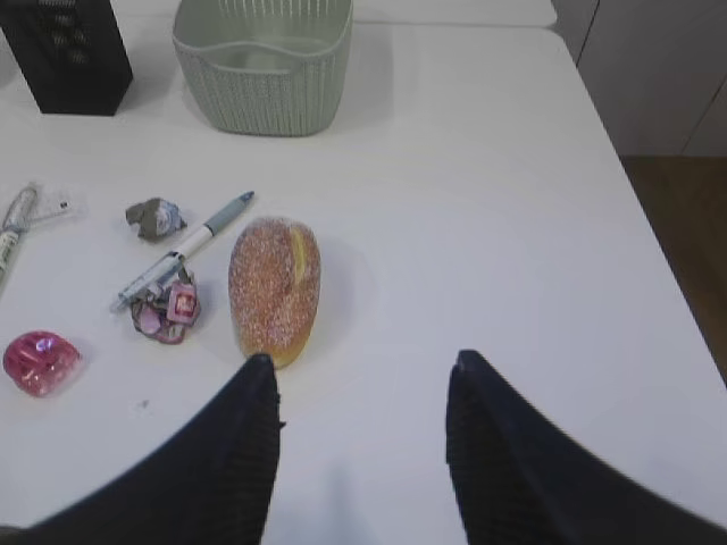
Where's the blue-grey pen at pixel <170, 263> relative to the claw, left or right?
My answer: left.
Along the gripper's pointing direction, how far is the fingertip plane from the blue-grey pen at pixel <170, 263> (millimeters)? Roughly is fine.
Estimated 287 millimeters.
